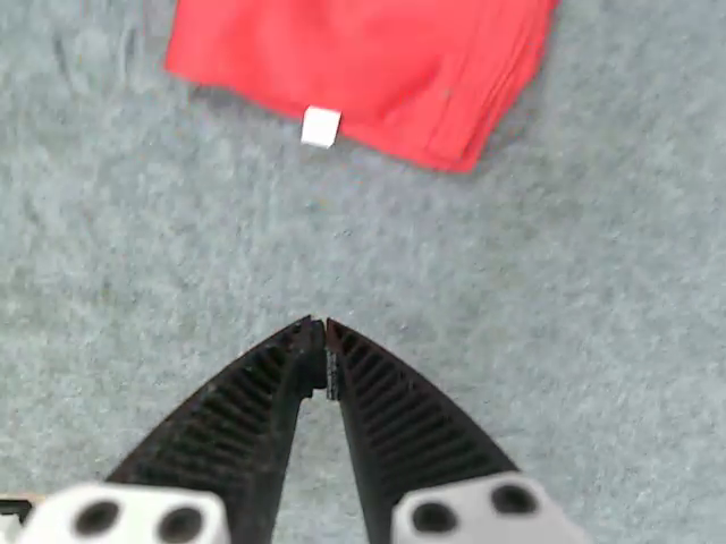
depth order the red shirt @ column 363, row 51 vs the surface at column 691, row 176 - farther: surface at column 691, row 176
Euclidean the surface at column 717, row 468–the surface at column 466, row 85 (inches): 12.1
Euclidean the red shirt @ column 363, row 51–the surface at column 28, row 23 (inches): 5.8
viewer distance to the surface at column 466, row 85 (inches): 9.2
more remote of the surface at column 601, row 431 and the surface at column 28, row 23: surface at column 601, row 431
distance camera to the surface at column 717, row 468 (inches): 13.4
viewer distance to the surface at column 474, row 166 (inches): 10.8
